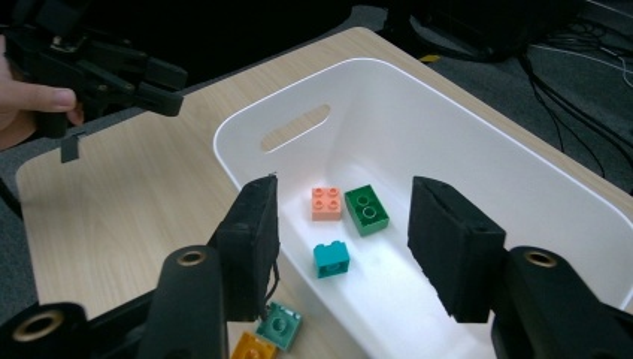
- the spot at pixel [618, 213] or the spot at pixel [226, 234] in front: The spot at pixel [226, 234].
- the spot at pixel [444, 32] compared to the spot at pixel [357, 259], nearer: The spot at pixel [357, 259].
- the spot at pixel [448, 331] depth from viewpoint: 29.5 cm.
